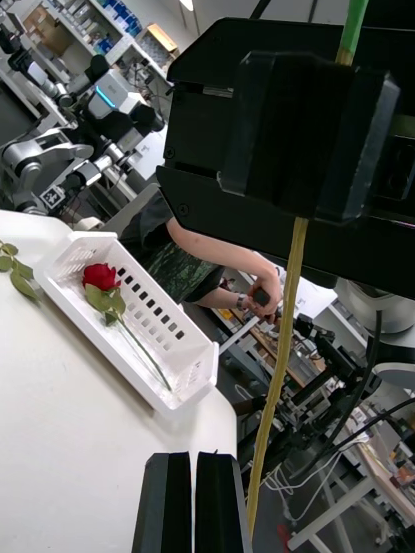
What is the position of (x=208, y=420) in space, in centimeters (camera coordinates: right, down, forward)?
(0.2, 31.8, 87.2)

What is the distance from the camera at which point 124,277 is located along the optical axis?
901mm

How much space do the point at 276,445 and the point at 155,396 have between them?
2.250 feet

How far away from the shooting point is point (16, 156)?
1879mm

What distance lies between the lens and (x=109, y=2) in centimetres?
553.1

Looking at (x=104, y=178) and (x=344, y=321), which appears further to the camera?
(x=344, y=321)

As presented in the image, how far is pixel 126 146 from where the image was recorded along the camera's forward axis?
2.16 m

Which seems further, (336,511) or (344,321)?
(344,321)

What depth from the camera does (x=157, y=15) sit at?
5713 millimetres

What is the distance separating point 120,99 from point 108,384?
1.81 metres

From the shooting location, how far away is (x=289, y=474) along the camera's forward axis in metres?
3.41

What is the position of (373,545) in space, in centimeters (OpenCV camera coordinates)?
(150.9, 245.2, 363.0)

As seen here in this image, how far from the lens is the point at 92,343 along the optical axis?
698 mm

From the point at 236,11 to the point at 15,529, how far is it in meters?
5.10

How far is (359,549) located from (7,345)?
3.79m

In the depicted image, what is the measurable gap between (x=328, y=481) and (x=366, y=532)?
1.775 feet

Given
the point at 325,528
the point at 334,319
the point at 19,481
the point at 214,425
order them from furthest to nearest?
the point at 334,319, the point at 325,528, the point at 214,425, the point at 19,481

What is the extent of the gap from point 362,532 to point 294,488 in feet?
3.52

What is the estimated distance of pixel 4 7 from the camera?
303.9 centimetres

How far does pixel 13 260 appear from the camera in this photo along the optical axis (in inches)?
26.47

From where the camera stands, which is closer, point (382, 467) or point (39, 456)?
point (39, 456)

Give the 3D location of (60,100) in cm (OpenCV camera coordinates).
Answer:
(-81.3, -97.6, 211.2)

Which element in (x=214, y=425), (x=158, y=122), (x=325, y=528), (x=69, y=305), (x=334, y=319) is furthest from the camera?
(x=334, y=319)
